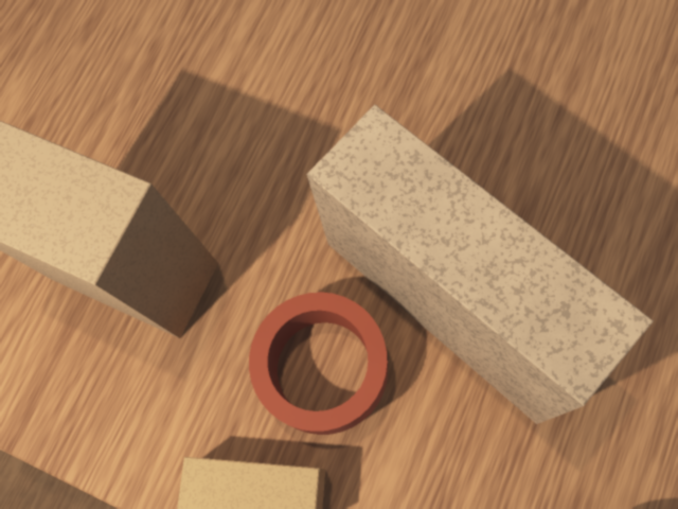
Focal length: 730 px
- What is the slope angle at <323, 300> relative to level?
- 0 degrees
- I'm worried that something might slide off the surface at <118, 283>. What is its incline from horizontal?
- 90 degrees
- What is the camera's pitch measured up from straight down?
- 18 degrees
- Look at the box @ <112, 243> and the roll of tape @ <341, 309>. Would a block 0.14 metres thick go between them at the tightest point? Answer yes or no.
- No
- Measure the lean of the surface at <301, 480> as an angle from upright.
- 90 degrees
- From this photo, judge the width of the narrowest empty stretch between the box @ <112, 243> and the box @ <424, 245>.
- 0.10 metres
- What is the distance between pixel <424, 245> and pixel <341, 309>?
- 0.12 metres
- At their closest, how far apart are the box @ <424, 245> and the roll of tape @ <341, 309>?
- 0.03 metres
